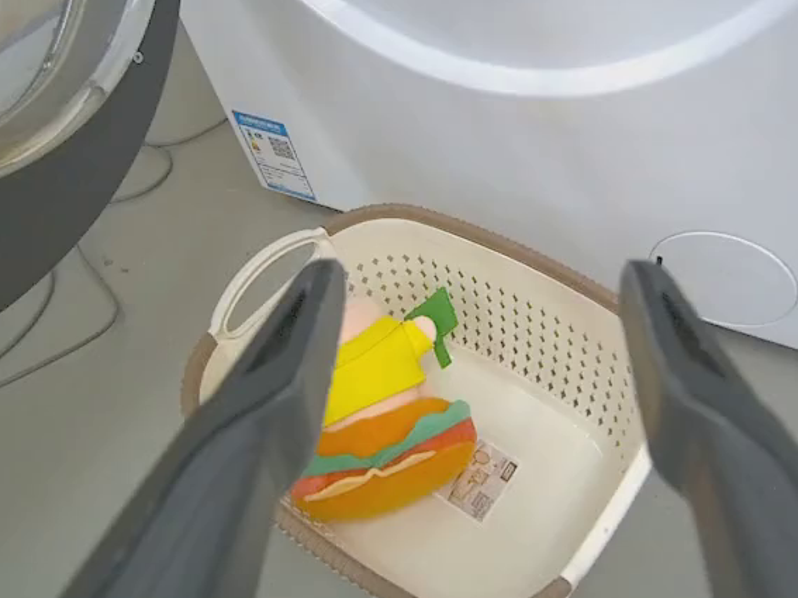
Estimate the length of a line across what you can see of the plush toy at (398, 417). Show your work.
True size ≈ 17.1 cm
Endpoints: (369, 516), (434, 295)
Size in the image = sqrt((434 - 369)^2 + (516 - 295)^2) = 230 px
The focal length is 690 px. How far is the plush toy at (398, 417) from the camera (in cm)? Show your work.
Distance from the camera = focal length * true size / size in the image = 690 * 17.1 / 230 = 51.3 cm
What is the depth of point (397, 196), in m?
0.663
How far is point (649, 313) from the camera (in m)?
0.100
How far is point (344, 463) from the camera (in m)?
0.482
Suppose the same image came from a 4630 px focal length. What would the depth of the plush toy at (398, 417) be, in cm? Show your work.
Distance from the camera = focal length * true size / size in the image = 4630 * 17.1 / 230 = 344.2 cm
